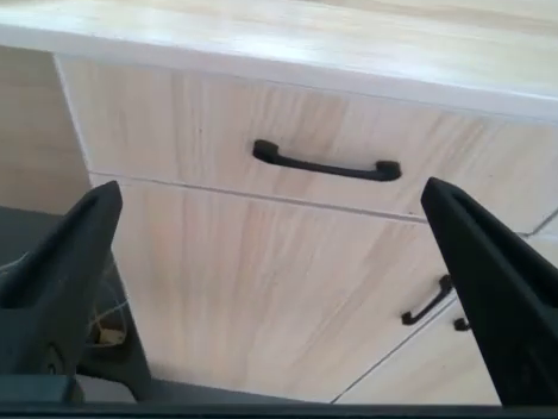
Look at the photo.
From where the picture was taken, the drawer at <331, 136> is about 0.349 meters away.
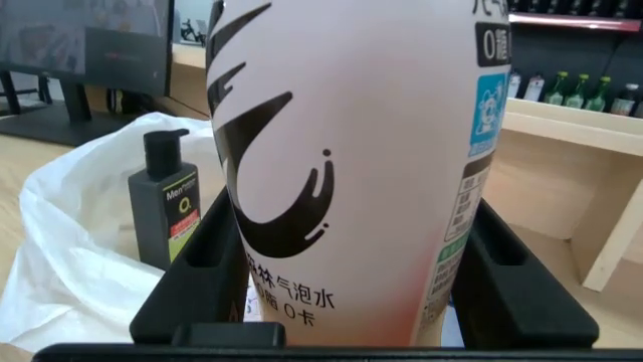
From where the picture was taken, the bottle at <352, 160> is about 0.058 meters away.
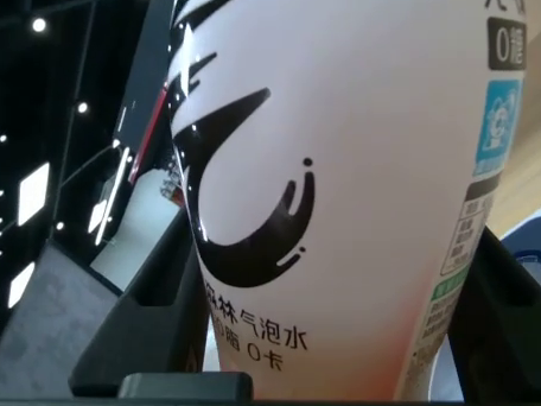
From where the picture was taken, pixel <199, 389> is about 0.061 meters away.
